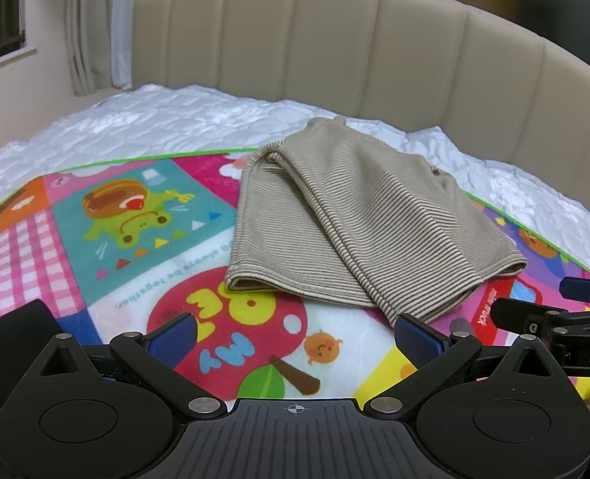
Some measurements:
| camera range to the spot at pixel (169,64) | 0.727 meters |
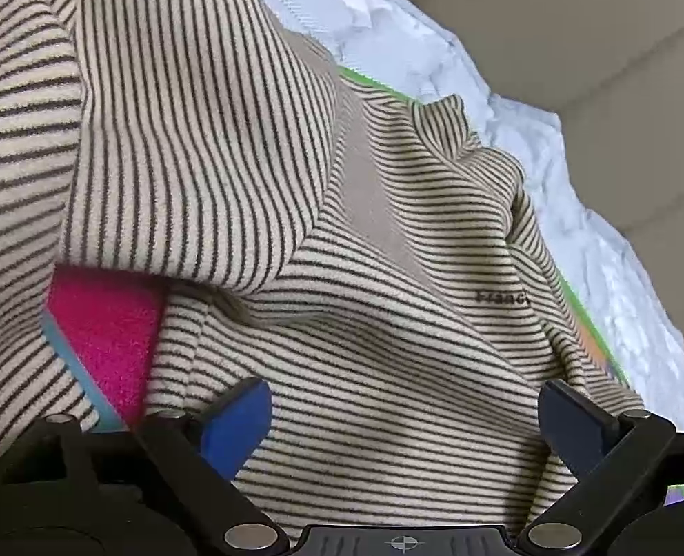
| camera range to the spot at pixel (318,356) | 0.146 meters |
